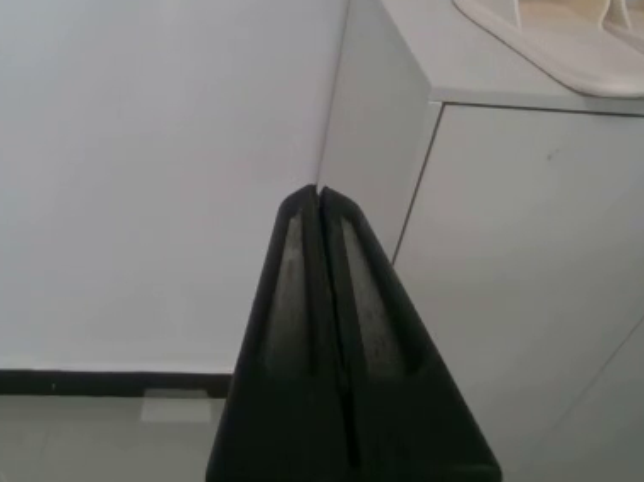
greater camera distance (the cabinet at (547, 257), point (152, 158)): Point (152, 158).
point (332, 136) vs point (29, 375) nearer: Point (332, 136).
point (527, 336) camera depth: 22.4 in.
